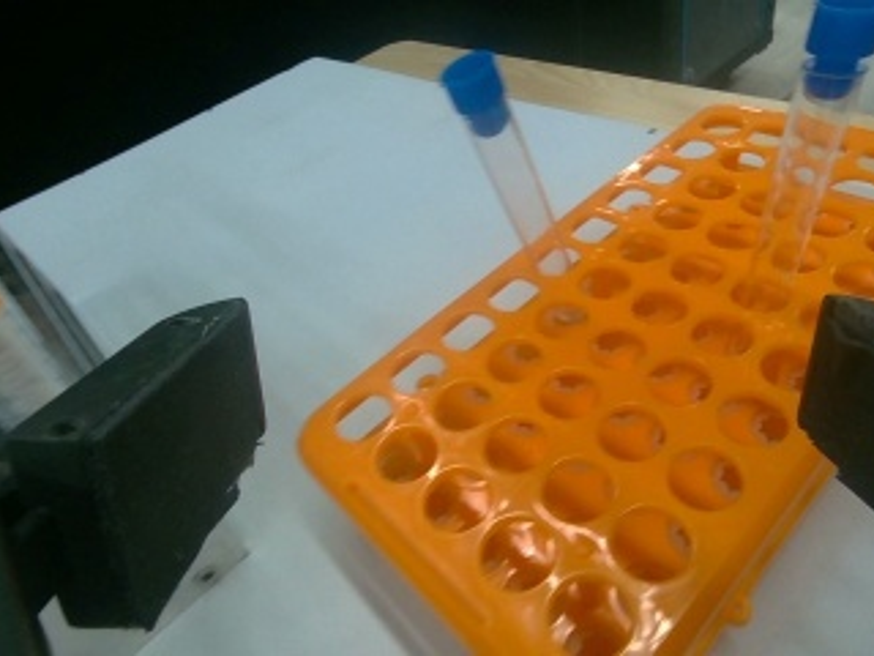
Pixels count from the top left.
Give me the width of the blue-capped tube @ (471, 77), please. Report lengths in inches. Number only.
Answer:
0.5
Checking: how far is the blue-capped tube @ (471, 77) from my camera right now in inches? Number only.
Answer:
6.3
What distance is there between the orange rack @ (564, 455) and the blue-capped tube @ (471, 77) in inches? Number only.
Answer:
4.1
